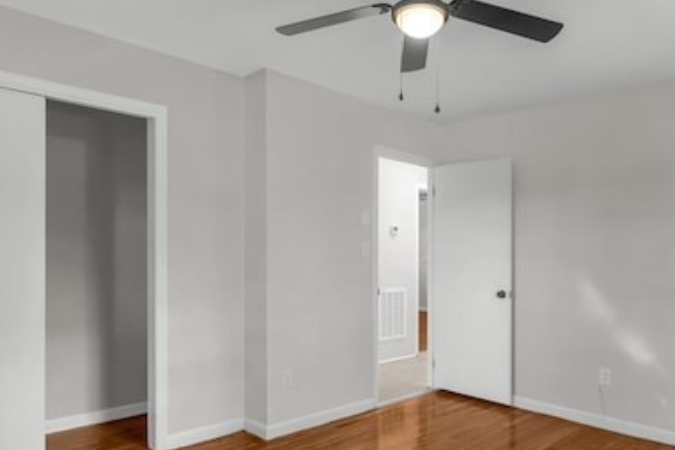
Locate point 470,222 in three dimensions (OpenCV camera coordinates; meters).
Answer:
(1.17, -0.02, 4.59)

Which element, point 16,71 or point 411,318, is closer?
point 16,71

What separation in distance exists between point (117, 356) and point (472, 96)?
3359mm

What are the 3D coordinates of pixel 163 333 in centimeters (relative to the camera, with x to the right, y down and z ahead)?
(-108, 69, 349)

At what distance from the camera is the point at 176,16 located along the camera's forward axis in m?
2.98

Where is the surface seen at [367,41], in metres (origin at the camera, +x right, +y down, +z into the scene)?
(0.18, -1.06, 3.14)

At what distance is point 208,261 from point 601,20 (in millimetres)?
2771

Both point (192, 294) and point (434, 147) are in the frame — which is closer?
point (192, 294)

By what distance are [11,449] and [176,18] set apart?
2467 mm

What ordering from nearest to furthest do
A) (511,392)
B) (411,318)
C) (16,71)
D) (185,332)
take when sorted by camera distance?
(16,71) < (185,332) < (511,392) < (411,318)

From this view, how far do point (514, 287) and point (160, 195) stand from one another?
2795 mm

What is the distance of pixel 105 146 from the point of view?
425cm

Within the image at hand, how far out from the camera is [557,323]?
404 cm

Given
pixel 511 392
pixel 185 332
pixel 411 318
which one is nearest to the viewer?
pixel 185 332

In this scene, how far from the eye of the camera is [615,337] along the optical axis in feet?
12.2

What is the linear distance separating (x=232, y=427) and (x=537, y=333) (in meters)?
2.42

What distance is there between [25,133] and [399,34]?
82.7 inches

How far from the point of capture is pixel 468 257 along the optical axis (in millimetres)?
4592

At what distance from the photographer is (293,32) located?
2382 mm

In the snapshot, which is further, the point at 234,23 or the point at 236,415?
the point at 236,415

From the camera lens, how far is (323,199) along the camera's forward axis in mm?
4017

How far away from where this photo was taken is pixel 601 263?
3.81m

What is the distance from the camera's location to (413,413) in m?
4.16
